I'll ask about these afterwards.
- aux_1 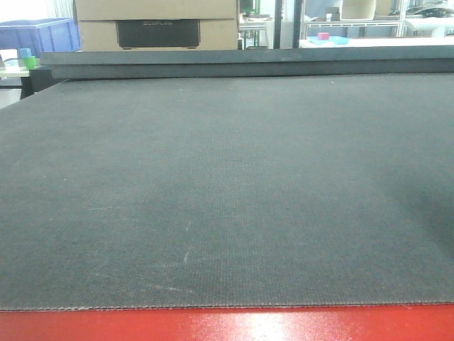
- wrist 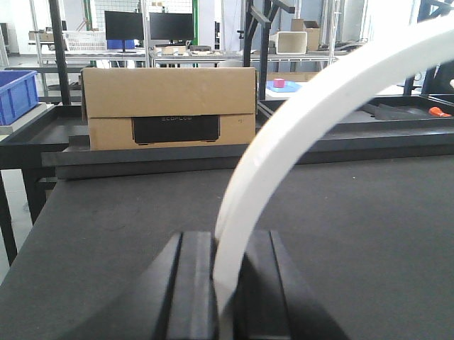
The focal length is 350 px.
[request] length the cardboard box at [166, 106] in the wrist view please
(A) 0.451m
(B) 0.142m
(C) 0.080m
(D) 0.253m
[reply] A
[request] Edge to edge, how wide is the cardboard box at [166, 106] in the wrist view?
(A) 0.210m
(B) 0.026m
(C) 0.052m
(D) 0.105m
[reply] A
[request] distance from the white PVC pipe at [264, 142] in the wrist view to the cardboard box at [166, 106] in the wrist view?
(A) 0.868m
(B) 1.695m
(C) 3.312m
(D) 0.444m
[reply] A
